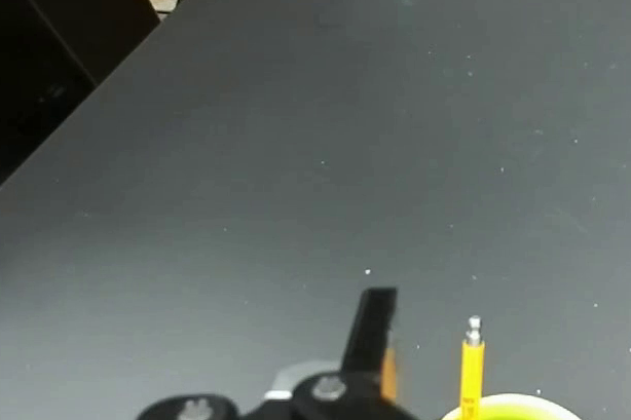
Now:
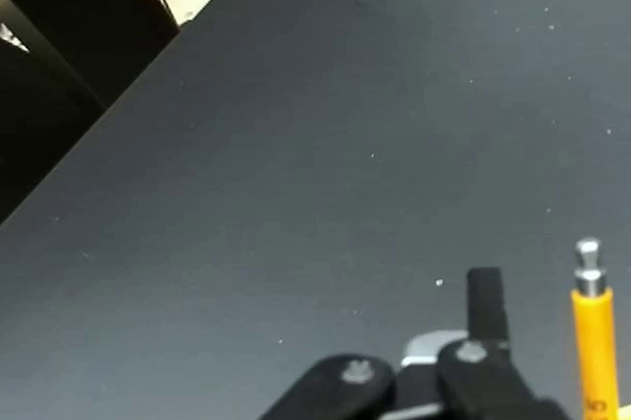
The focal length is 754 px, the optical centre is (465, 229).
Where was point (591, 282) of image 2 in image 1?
[474, 340]
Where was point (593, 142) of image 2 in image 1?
[489, 177]
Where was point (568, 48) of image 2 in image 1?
[481, 95]
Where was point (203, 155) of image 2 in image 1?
[183, 141]
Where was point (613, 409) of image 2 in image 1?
[475, 405]
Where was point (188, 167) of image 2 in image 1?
[170, 150]
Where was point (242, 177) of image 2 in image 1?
[215, 165]
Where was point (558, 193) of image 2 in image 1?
[459, 214]
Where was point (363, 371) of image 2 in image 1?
on the gripper
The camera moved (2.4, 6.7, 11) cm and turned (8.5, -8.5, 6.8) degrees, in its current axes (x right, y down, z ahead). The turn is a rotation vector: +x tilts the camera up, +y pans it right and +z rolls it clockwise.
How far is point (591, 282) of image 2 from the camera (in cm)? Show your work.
Match in image 1: (474, 340)
Lens distortion: small
Corrected for the turn = (474, 340) rotated by (-8.5, 8.5, -6.8) degrees = (610, 451)
Parallax in y = 451 − 282 = 169 px
Pixels from centre = 451 − 229 = 222 px
Depth = (focal length × move down − pixels from centre × move ahead) ÷ parallax = (754 × 6.7 − 222 × 11) ÷ 169 = (5051.8 − 2442) ÷ 169 = 2609.8 ÷ 169 = 15.4 cm
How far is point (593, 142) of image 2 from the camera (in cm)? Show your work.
Match in image 1: (489, 177)
Lens distortion: small
Corrected for the turn = (489, 177) rotated by (-8.5, 8.5, -6.8) degrees = (603, 280)
Parallax in y = 280 − 142 = 138 px
Pixels from centre = 280 − 229 = 51 px
Depth = (focal length × move down − pixels from centre × move ahead) ÷ parallax = (754 × 6.7 − 51 × 11) ÷ 138 = (5051.8 − 561) ÷ 138 = 4490.8 ÷ 138 = 32.5 cm
